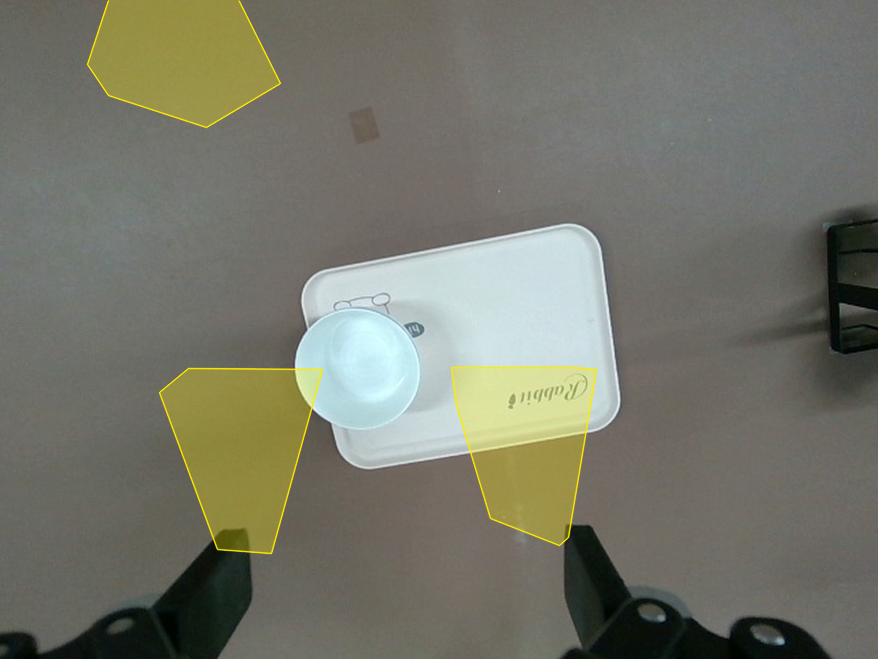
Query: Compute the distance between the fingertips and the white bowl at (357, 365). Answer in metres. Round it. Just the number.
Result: 0.39
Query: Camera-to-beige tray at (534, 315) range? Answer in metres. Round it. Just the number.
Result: 0.55
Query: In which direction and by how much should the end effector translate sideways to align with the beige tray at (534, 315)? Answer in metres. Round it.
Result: right: 0.10
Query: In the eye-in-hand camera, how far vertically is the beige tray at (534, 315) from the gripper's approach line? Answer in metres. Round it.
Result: up: 0.05
